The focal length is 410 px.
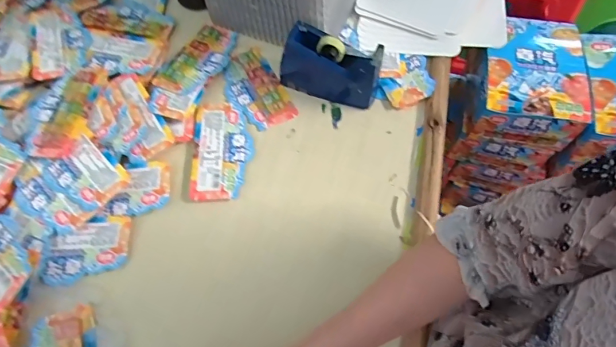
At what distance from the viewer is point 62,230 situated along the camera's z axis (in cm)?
48.9

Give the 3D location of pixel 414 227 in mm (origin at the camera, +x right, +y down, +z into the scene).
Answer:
(130, 66, 503)

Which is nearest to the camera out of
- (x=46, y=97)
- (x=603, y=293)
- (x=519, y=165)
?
(x=603, y=293)

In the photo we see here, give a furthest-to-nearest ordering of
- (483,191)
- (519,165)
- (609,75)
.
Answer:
(483,191) > (519,165) > (609,75)

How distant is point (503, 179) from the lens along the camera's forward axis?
31.09 inches

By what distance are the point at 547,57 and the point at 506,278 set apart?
44.8 centimetres

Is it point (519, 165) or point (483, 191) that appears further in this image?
point (483, 191)

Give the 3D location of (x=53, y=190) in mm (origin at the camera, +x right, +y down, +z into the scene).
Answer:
(-312, 21, 505)

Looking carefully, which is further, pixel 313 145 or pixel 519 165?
pixel 519 165

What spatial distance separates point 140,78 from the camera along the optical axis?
593mm

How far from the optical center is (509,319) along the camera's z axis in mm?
369

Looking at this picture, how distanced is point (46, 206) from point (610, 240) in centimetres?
56.0

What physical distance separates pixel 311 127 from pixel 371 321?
0.283 metres

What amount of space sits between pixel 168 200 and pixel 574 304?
432 millimetres

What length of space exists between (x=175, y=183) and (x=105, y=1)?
0.343 meters

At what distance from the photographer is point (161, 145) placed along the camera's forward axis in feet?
1.780

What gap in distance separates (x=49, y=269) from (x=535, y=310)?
1.701 ft

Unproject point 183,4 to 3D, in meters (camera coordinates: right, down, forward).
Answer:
(-0.199, -0.270, 0.658)

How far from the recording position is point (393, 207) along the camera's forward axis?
52.2 cm

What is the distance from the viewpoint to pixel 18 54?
594 mm

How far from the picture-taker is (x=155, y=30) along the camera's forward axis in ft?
2.087

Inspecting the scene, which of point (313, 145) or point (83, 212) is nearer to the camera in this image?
point (83, 212)

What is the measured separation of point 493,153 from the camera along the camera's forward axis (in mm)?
722
